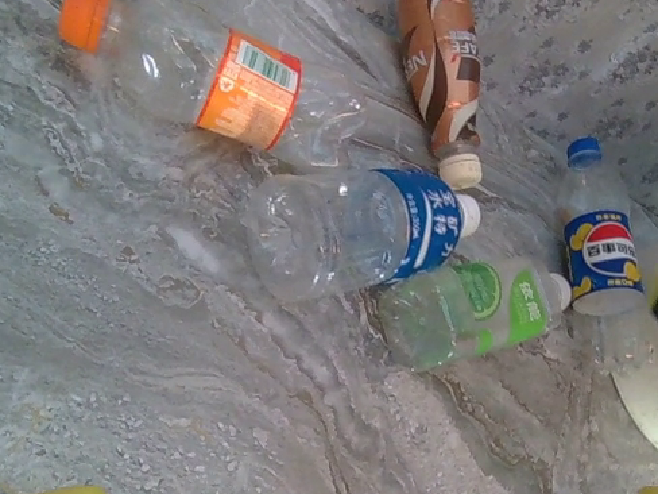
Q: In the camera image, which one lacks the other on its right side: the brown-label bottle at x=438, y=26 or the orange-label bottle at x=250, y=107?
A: the brown-label bottle
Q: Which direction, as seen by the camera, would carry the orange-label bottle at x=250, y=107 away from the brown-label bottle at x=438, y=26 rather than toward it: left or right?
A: left
